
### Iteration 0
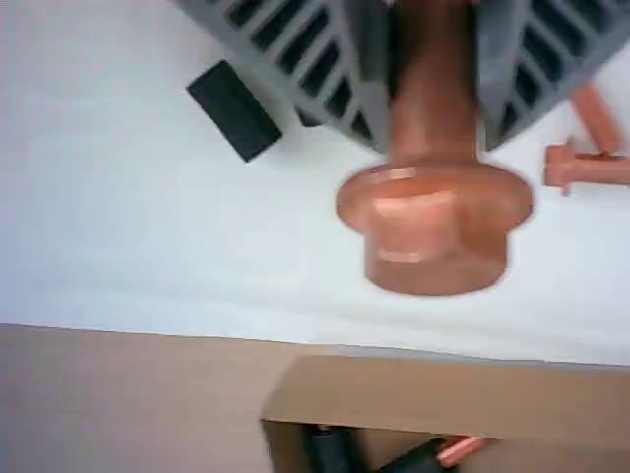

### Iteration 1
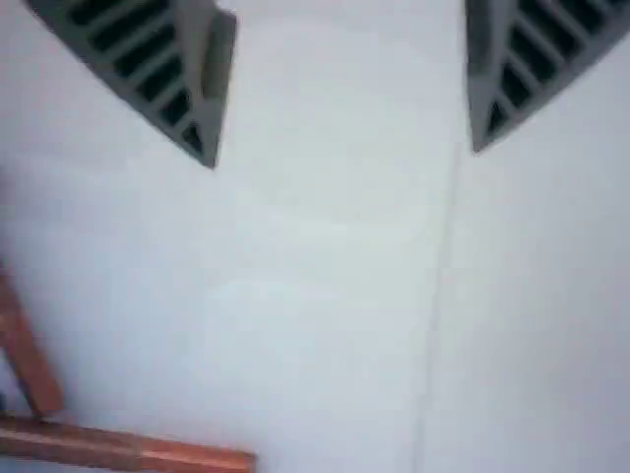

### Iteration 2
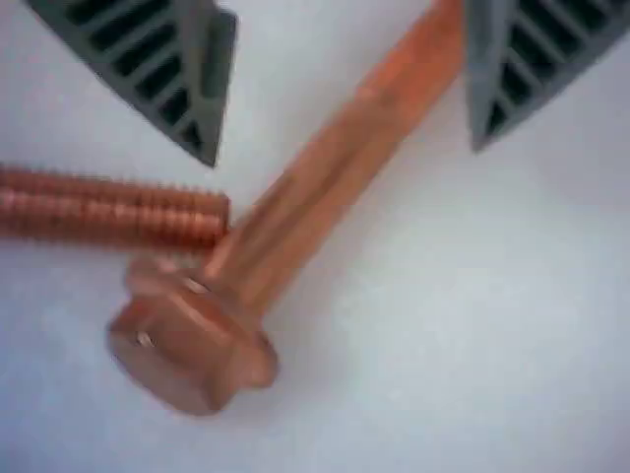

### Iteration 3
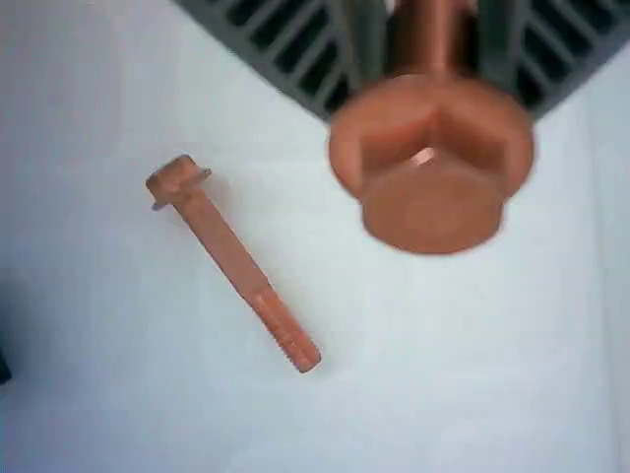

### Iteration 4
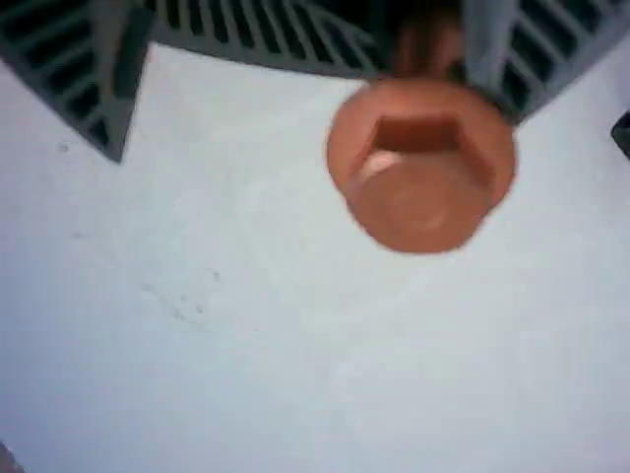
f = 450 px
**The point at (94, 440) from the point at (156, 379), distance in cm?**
about 3.5 centimetres

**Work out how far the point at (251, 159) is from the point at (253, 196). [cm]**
about 2.2 centimetres

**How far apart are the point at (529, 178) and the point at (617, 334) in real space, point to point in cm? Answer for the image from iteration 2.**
about 5.8 centimetres

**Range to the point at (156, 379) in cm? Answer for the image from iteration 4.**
about 21.6 centimetres

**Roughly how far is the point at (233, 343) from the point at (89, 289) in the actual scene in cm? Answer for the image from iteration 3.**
about 10.3 centimetres

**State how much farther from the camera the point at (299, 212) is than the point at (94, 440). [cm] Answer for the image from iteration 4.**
about 7.0 centimetres

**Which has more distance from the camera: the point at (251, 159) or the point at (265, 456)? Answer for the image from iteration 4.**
the point at (251, 159)

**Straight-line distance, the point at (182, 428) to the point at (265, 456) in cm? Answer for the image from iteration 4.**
about 4.2 centimetres

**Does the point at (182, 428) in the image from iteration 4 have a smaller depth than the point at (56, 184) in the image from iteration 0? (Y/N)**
Y

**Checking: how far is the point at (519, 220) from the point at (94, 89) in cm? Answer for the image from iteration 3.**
about 29.0 centimetres

